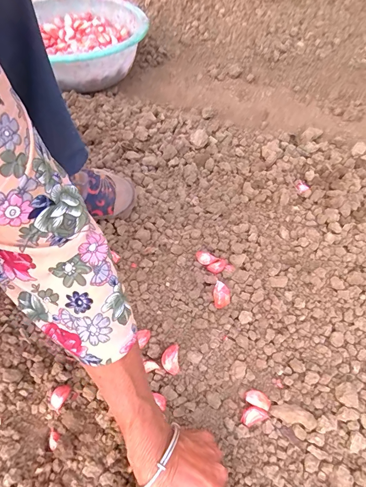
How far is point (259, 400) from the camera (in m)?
0.414
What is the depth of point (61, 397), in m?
0.406
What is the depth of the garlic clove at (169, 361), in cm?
43.9
